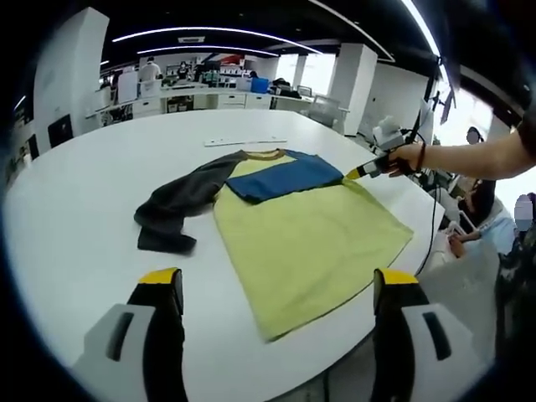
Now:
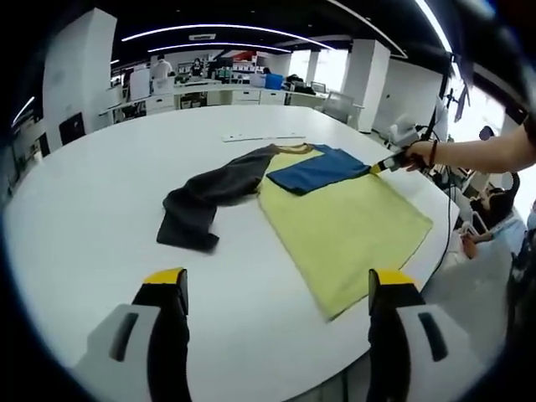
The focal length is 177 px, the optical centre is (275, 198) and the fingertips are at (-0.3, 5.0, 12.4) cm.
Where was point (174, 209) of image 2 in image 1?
[145, 221]
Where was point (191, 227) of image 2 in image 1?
[165, 235]
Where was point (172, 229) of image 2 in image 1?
[150, 236]
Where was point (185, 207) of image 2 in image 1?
[155, 218]
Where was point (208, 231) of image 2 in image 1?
[181, 237]
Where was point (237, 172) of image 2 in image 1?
[200, 180]
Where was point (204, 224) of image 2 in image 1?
[176, 231]
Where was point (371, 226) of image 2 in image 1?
[344, 235]
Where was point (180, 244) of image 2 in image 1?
[161, 249]
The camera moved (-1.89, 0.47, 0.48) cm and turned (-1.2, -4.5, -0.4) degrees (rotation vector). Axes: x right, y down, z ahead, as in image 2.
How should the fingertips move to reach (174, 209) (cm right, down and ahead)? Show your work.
In image 1: (145, 221)
Lens distortion: too large to triangulate
Depth ≈ 24.9 cm
Right of the camera ≈ -16.1 cm
Down from the camera ≈ 1.8 cm
From the fingertips = (right, down, depth) - fingertips = (-16.1, 1.8, 24.9) - (-0.3, 5.0, 12.4) = (-15.8, -3.2, 12.5) cm
Would closing now pinch that exact spot? no
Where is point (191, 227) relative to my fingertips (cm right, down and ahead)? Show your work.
In image 1: (165, 235)
Lens distortion: too large to triangulate
Depth ≈ 23.5 cm
Right of the camera ≈ -12.3 cm
Down from the camera ≈ 4.2 cm
From the fingertips = (right, down, depth) - fingertips = (-12.3, 4.2, 23.5) - (-0.3, 5.0, 12.4) = (-12.0, -0.8, 11.1) cm
Would closing now pinch that exact spot? no
